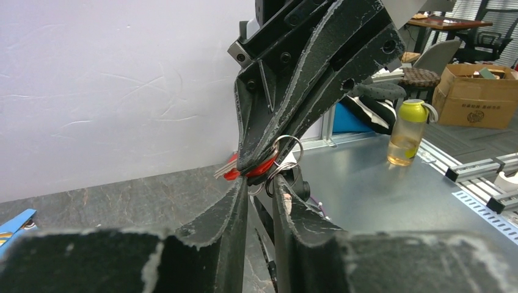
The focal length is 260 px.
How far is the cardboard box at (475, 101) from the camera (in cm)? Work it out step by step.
Actual size: about 58.7 cm
Edges: (473, 126), (478, 64)
Size in pixels = sqrt((478 - 473)^2 + (126 - 64)^2) = 62 px
Distance = focal length * actual size / size in pixels = 260 * 58.7 / 62 = 246.2 cm
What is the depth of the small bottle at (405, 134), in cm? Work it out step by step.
Actual size: about 18.0 cm
Edges: (390, 161), (424, 102)
Size in pixels = sqrt((424 - 390)^2 + (161 - 102)^2) = 68 px
Distance = focal length * actual size / size in pixels = 260 * 18.0 / 68 = 68.8 cm
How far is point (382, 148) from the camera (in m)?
0.789
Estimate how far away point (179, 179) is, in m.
0.694
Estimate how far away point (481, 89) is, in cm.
226.2
